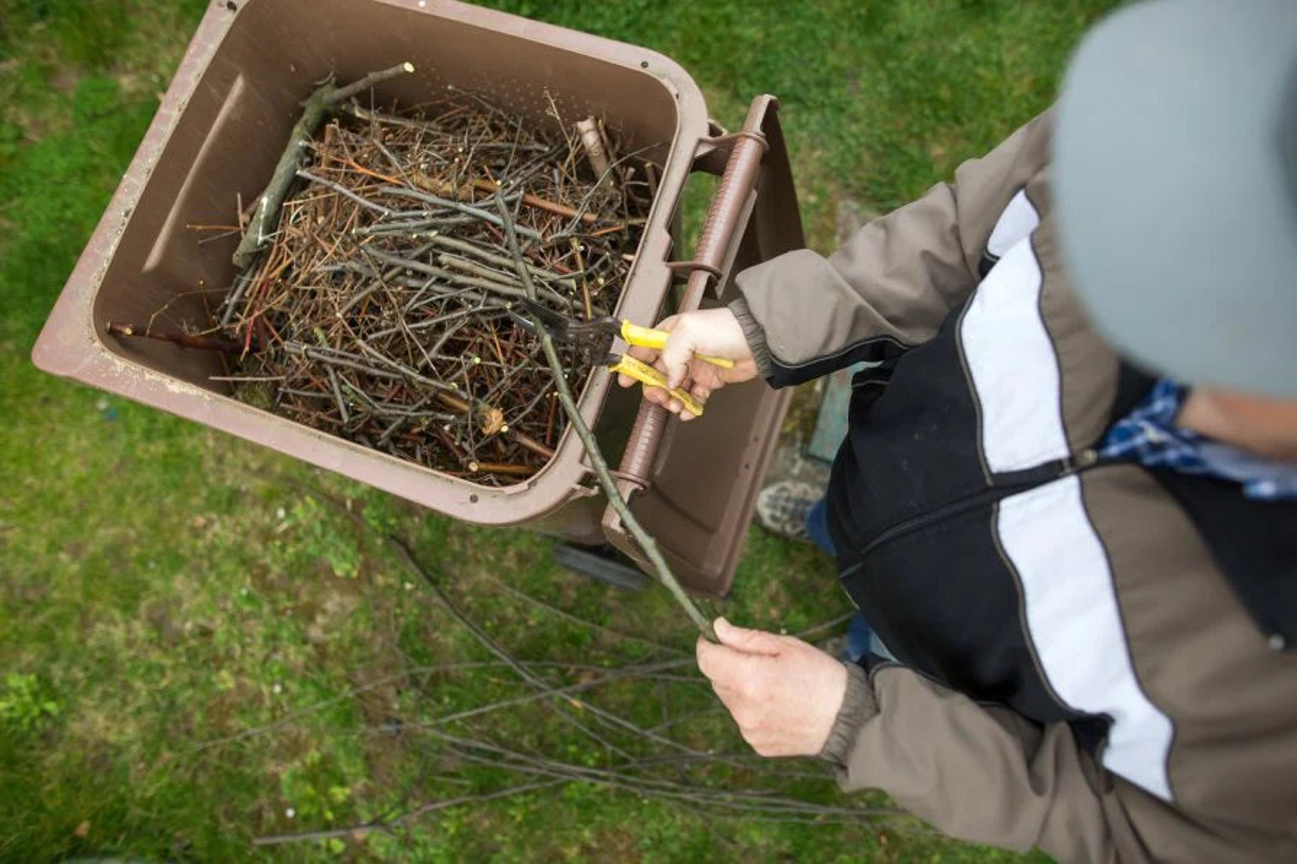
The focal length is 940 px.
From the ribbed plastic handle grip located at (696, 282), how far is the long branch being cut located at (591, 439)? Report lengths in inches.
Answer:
7.0
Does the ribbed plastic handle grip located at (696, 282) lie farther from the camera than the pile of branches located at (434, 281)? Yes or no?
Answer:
No
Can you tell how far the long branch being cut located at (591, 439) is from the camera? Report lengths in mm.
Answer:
785
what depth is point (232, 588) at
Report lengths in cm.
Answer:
137.9
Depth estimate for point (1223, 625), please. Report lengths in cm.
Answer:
61.0
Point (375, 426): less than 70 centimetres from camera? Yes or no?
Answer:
No
